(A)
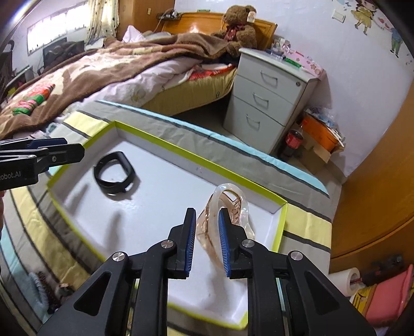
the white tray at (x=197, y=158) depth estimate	0.19m
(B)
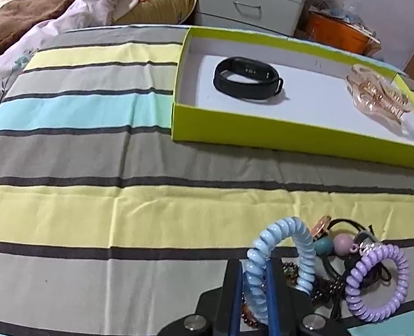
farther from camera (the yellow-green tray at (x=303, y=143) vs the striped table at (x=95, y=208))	the yellow-green tray
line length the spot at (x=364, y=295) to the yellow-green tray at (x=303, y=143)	0.13m
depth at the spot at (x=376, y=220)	0.19m
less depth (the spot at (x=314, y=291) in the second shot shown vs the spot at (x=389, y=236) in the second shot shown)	the spot at (x=314, y=291) in the second shot shown
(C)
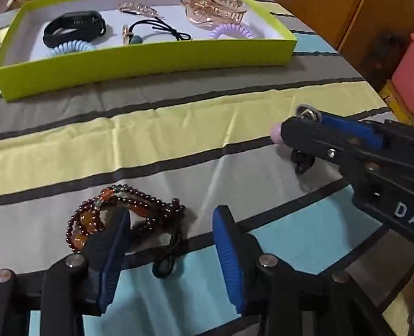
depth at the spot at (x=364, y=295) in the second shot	0.15m
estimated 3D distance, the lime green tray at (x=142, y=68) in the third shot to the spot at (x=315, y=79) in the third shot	0.18m
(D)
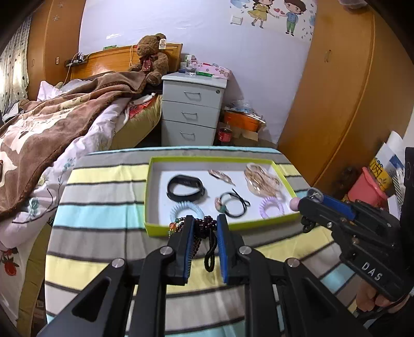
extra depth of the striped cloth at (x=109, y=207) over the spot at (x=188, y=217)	0.12m
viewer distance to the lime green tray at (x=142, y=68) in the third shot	0.18m
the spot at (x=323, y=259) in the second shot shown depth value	0.16m
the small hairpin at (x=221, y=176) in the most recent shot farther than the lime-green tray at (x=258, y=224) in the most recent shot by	0.08m
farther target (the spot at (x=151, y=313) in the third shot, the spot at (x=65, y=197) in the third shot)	the spot at (x=65, y=197) in the third shot
